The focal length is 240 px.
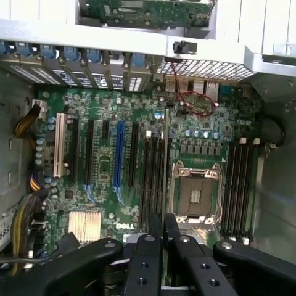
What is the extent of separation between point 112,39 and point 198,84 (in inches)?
6.50

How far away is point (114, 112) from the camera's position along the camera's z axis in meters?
0.343

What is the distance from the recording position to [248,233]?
0.373m

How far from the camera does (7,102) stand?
0.866ft

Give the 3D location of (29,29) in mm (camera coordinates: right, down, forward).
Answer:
(-91, -91, 182)

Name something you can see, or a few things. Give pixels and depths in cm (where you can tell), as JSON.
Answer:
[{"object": "CPU socket", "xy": [195, 191], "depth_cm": 36.0}, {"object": "ram", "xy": [166, 160]}]

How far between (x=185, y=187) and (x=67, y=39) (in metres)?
0.252

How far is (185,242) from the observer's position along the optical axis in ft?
0.344

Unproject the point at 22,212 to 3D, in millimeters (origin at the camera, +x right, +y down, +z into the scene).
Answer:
(-137, 71, 258)

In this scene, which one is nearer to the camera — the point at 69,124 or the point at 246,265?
the point at 246,265

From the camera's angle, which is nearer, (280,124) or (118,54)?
(118,54)

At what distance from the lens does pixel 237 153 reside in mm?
364

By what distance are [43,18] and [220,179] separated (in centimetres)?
34.6

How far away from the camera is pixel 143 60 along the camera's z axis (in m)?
0.221

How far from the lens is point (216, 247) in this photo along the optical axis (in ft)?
0.327

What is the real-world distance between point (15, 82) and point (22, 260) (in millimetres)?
205

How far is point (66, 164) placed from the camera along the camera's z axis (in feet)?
1.075

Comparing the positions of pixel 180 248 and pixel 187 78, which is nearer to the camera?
pixel 180 248
